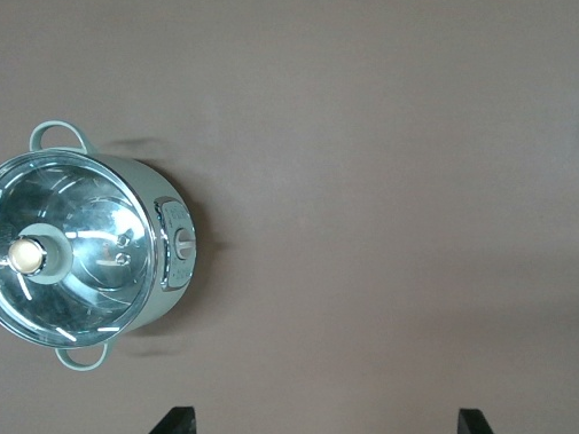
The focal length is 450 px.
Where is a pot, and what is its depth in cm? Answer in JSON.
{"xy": [90, 234], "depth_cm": 60.2}
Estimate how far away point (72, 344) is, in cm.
54.6
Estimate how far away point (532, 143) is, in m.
0.617
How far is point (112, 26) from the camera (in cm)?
62.3
